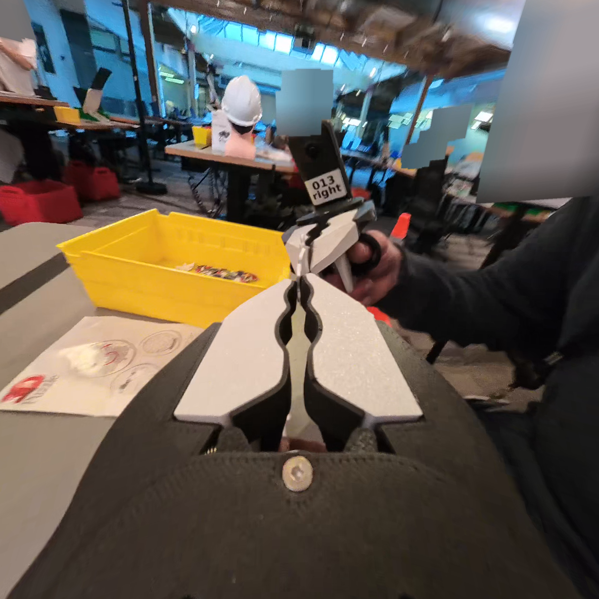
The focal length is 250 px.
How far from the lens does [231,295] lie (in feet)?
1.104

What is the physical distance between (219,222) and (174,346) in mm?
261

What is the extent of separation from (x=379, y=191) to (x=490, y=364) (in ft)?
13.002

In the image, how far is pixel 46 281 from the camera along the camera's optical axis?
1.383 feet

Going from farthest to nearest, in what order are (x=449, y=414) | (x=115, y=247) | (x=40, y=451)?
(x=115, y=247)
(x=40, y=451)
(x=449, y=414)

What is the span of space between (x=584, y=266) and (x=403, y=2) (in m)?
4.816

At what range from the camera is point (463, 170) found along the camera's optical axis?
9.360 feet

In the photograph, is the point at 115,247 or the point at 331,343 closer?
the point at 331,343

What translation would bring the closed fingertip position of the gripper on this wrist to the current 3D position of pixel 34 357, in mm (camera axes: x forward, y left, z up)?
(160, 319, -80)

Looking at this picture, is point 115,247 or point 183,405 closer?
point 183,405

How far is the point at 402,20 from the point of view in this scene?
15.443 ft

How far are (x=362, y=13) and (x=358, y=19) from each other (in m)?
0.236

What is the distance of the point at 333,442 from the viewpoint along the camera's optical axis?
27.0 cm

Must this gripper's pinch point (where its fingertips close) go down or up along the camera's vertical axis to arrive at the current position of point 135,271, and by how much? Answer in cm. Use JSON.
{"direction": "up", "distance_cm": 2.7}

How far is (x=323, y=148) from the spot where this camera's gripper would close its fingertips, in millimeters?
172

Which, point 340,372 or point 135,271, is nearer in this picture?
point 340,372

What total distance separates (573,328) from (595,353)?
3.0 cm

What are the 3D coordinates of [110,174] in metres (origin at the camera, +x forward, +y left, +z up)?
(2.767, 2.077, 1.376)

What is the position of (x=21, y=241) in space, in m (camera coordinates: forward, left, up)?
(0.515, 0.570, 0.119)

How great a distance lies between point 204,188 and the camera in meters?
3.883

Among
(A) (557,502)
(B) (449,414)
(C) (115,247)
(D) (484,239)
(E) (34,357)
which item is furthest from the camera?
(D) (484,239)

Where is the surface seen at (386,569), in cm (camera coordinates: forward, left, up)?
(3.8, -1.3, -4.1)

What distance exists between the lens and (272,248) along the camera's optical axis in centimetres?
50.6

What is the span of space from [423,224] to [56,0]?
267.89 inches

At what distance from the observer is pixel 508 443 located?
314mm

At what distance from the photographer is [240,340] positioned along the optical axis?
86 millimetres

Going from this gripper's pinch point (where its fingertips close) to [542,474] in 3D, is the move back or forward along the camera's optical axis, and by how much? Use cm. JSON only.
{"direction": "forward", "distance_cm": 13.0}
